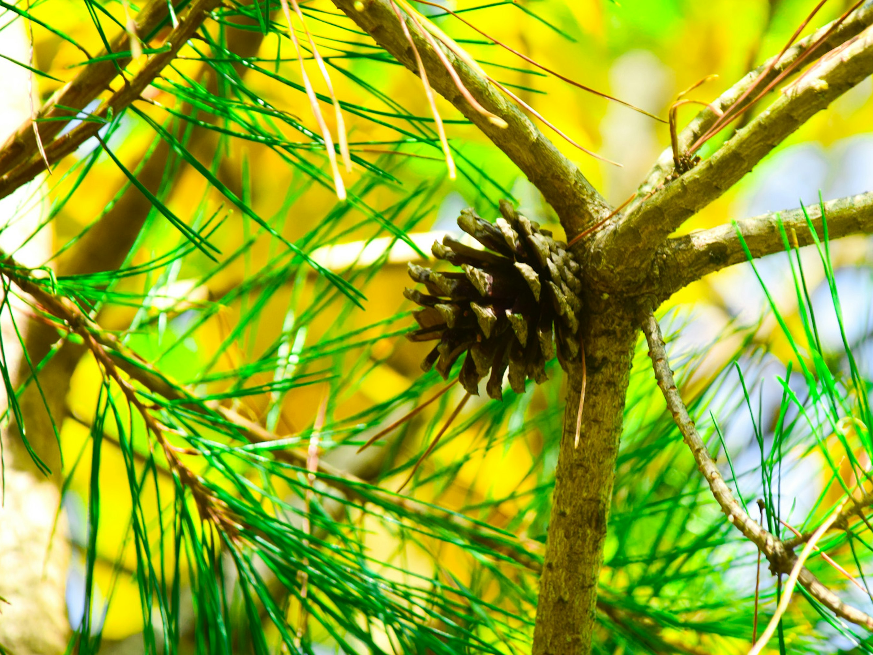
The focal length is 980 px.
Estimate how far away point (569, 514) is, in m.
0.271
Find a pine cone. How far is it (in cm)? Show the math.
Pixel: (499, 302)
Endpoints: (459, 380), (539, 227)
Size in pixels = sqrt((539 - 459)^2 + (380 - 227)^2) = 173 px
Physical size ≈ 4.6 cm
Depth = focal length * physical size / size in pixels = 980 * 4.6 / 173 = 26.1 cm
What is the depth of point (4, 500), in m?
0.390
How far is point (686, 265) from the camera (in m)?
0.261
